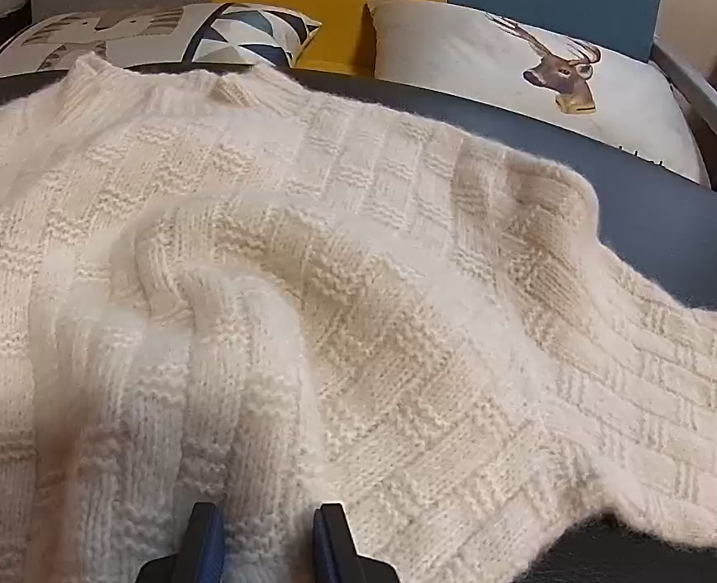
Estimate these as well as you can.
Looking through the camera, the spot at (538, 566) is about 14 cm away.
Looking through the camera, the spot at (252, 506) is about 11 cm away.
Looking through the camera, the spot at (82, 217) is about 18 cm away.
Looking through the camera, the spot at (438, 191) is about 24 cm away.
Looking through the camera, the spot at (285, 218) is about 17 cm away.
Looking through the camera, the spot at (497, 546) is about 14 cm away.
